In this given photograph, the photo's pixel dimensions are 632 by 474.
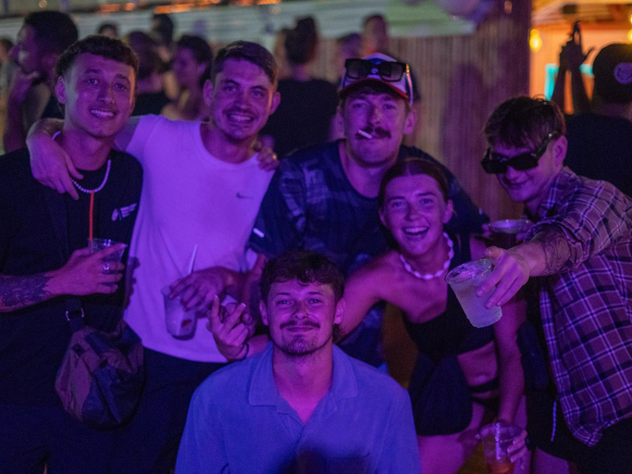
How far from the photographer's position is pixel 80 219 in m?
2.32

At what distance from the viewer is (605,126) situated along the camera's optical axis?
3254 mm

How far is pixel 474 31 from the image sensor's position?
7.28 m

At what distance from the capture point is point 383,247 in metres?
2.76

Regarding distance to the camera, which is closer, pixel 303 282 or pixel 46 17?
pixel 303 282

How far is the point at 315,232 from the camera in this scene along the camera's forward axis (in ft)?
8.79

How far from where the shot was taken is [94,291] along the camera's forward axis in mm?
2116

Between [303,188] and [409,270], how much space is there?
0.57 metres

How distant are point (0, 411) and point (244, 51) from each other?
1725 millimetres

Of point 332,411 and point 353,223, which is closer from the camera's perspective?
point 332,411

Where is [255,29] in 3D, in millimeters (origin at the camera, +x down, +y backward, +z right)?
(-3004, -8989, -870)

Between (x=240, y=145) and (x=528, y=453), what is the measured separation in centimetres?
182

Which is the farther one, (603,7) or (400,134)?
(603,7)

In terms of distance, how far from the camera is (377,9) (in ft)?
26.6

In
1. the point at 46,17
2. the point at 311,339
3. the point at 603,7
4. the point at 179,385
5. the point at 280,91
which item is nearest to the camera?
the point at 311,339

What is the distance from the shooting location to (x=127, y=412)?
232 cm

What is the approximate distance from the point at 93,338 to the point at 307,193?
1032 mm

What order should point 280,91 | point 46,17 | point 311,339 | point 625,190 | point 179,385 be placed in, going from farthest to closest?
point 280,91 > point 46,17 > point 625,190 > point 179,385 > point 311,339

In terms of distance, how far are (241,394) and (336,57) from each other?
6691mm

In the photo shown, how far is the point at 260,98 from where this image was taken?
2.72m

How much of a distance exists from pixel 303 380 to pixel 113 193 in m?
1.03

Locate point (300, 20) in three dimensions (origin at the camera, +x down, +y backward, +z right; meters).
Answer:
(-1.85, -5.33, -0.14)

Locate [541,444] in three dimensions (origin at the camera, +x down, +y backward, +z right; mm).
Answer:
(861, -2580, 935)
